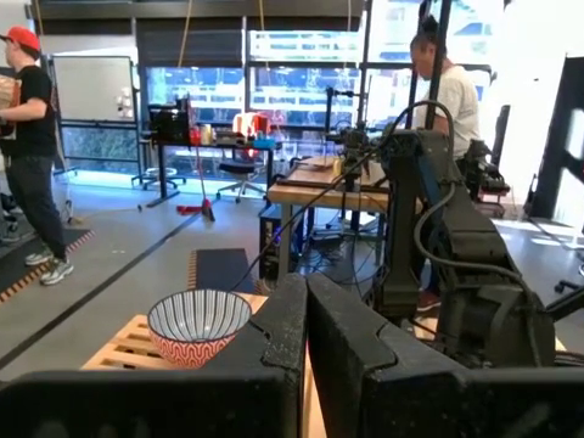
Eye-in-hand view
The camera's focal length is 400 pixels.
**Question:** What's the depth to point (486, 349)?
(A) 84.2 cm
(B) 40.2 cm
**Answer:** (B)

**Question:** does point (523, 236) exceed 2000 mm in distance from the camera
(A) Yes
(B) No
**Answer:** (A)

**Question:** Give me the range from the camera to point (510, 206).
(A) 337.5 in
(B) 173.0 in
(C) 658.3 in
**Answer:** (B)

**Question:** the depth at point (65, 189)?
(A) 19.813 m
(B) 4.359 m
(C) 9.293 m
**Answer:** (B)

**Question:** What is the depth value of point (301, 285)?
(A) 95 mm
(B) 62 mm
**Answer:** (A)

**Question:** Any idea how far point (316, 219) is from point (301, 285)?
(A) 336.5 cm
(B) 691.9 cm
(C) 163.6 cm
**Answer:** (A)

